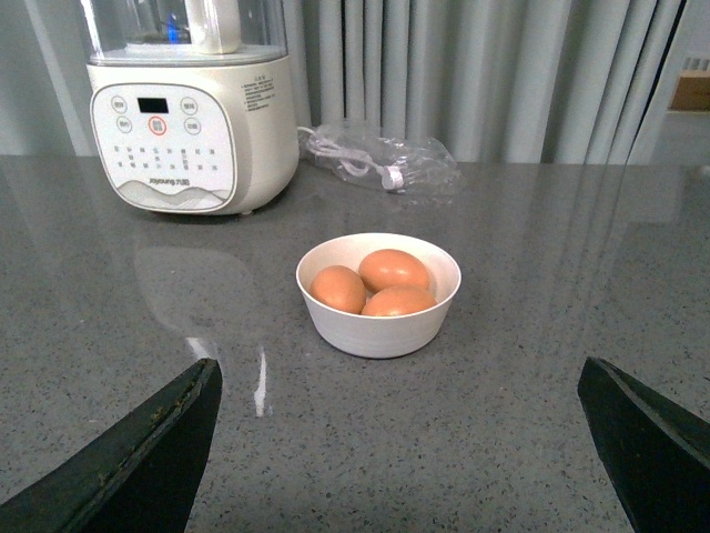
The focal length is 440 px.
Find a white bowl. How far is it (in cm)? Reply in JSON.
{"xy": [378, 338], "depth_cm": 28.7}
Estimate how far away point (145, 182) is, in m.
0.469
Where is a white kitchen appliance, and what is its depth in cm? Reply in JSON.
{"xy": [193, 119], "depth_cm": 43.0}
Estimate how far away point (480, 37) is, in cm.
62.1
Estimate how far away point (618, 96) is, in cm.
64.8
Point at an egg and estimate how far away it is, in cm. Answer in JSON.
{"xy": [336, 285], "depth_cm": 31.4}
